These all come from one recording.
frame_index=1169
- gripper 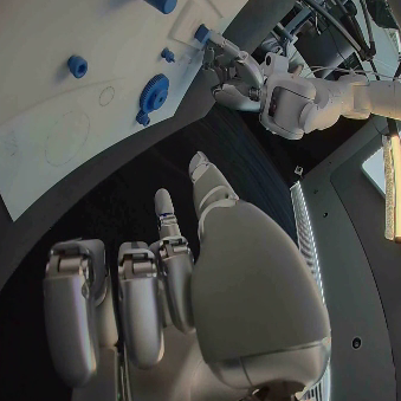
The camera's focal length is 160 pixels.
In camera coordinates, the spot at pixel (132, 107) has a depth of twenty-three centimetres.
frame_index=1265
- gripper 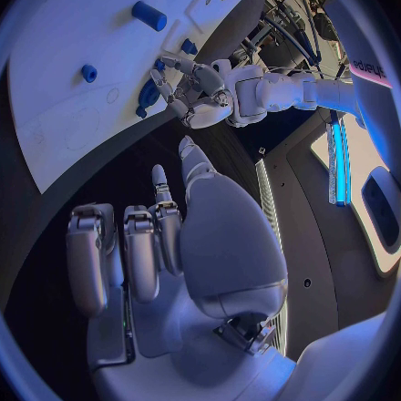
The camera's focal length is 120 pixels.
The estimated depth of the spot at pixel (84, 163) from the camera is eighteen centimetres.
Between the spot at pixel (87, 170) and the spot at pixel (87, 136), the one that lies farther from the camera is the spot at pixel (87, 170).
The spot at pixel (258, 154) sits two hundred ninety-four centimetres from the camera.
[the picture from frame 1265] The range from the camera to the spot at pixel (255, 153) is two hundred ninety-six centimetres.
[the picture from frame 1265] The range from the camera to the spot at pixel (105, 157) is twenty-five centimetres.
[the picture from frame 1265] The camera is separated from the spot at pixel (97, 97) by eleven centimetres.
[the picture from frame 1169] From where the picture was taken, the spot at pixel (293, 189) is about two hundred eighty-nine centimetres away.
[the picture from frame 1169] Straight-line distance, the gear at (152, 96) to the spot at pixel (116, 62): ten centimetres.
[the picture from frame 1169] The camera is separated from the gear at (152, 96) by twenty-four centimetres.
